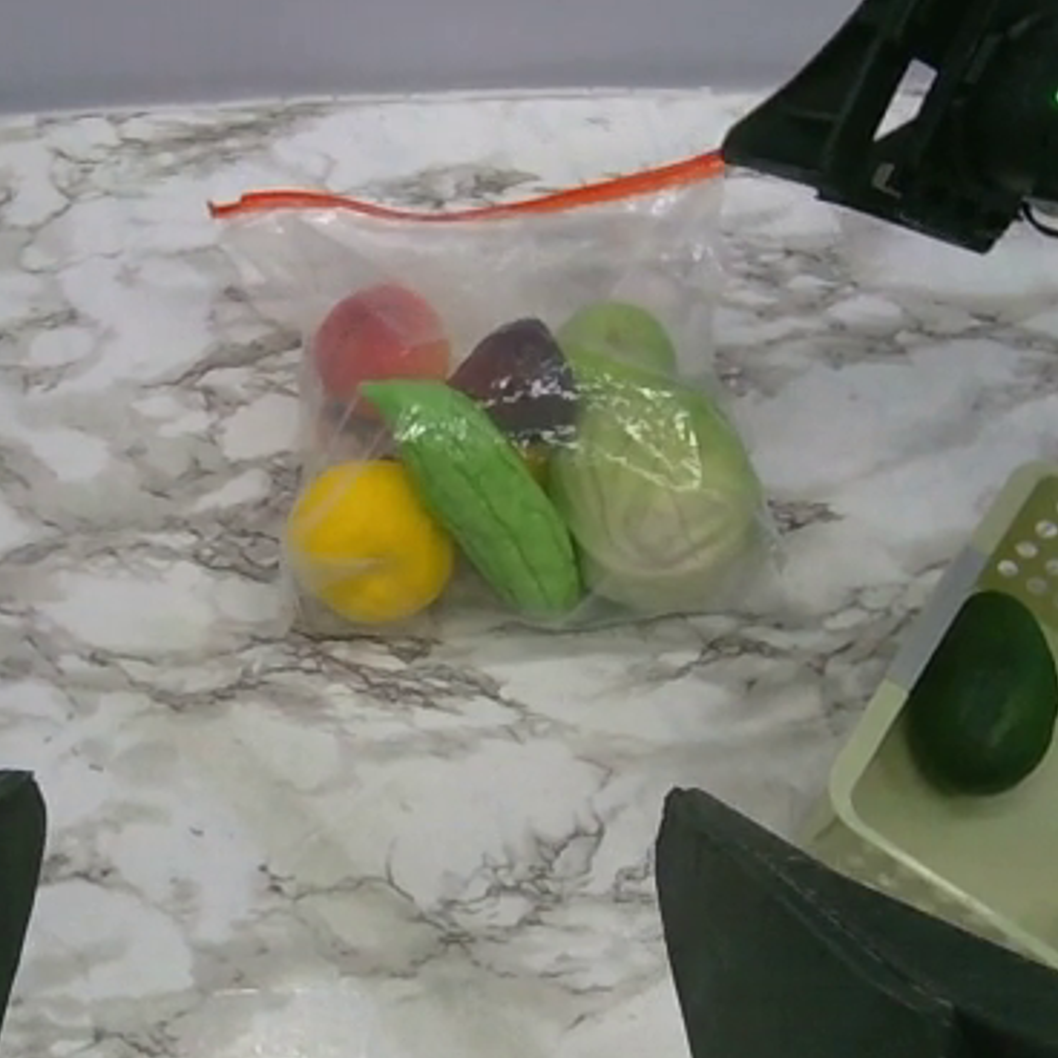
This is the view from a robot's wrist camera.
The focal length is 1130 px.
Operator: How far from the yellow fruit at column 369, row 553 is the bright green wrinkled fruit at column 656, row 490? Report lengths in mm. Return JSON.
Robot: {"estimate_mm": 122}
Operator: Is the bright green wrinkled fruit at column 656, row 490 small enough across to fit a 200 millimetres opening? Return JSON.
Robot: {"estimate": true}
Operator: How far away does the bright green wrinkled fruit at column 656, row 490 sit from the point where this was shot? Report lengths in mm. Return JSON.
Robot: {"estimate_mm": 463}
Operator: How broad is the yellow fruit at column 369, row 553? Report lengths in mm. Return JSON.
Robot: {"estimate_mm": 65}
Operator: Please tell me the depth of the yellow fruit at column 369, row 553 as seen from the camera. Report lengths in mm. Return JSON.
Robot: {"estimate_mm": 479}
